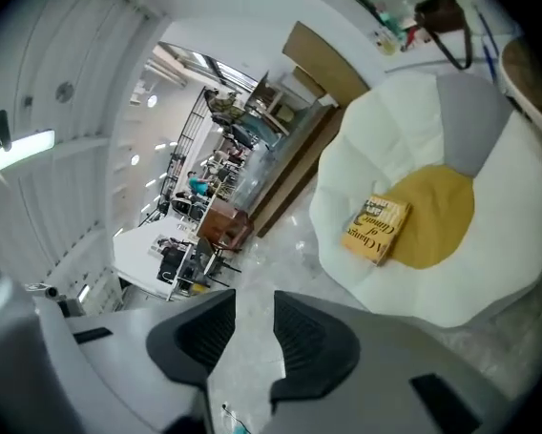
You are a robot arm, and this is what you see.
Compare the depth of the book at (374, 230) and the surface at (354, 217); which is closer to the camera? The book at (374, 230) is the nearer one.
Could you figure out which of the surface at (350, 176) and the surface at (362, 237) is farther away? That would be the surface at (350, 176).
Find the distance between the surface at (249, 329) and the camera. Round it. About 44 in.
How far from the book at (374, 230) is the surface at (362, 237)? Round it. I get 2 in.
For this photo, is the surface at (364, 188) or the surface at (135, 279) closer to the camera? The surface at (364, 188) sits closer.
